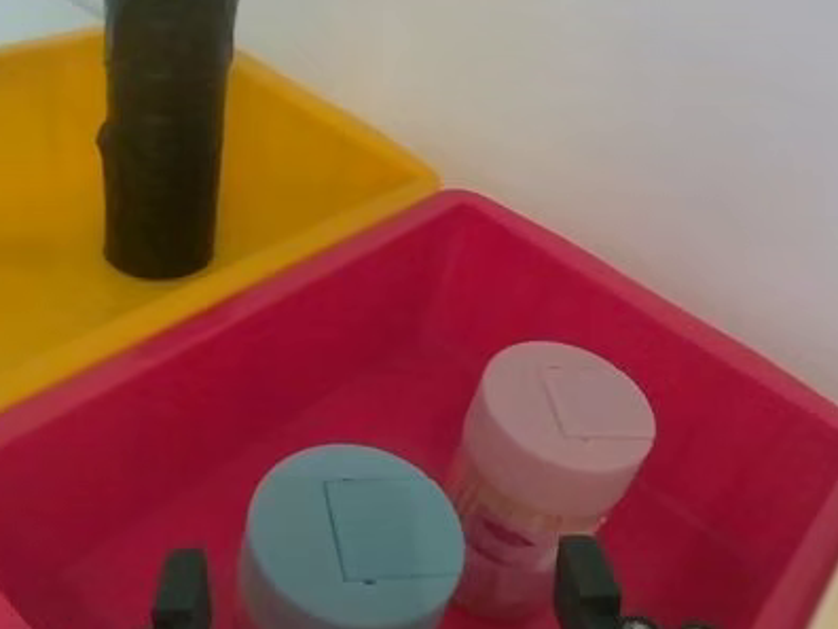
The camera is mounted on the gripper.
The object referred to as the pink-lidded jar at (x=551, y=452) is roughly 3.3 inches long.
A grasp on the pink-lidded jar at (x=551, y=452) requires a jaw opening of about 1.7 inches.
distance from the pink-lidded jar at (x=551, y=452) to the blue-lidded jar at (x=348, y=581) is roughly 2.7 inches
Between the pink-lidded jar at (x=551, y=452) and the blue-lidded jar at (x=348, y=581), the one that comes first in depth is the blue-lidded jar.
